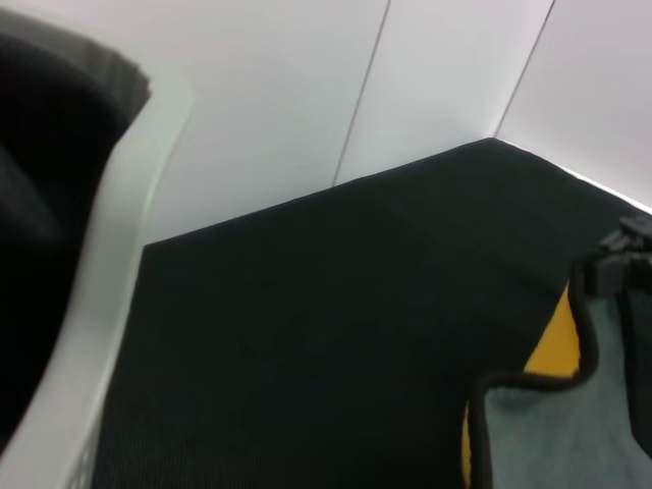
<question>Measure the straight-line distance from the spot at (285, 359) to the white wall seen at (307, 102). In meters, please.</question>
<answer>About 0.224m.</answer>
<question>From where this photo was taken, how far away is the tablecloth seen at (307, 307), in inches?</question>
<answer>About 17.0in.</answer>
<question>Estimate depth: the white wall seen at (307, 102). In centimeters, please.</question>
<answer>About 50.5cm.</answer>
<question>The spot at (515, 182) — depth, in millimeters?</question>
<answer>About 764mm.</answer>
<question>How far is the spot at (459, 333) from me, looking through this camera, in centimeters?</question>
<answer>About 45.8cm.</answer>
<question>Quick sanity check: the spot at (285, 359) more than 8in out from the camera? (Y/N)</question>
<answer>Y.</answer>
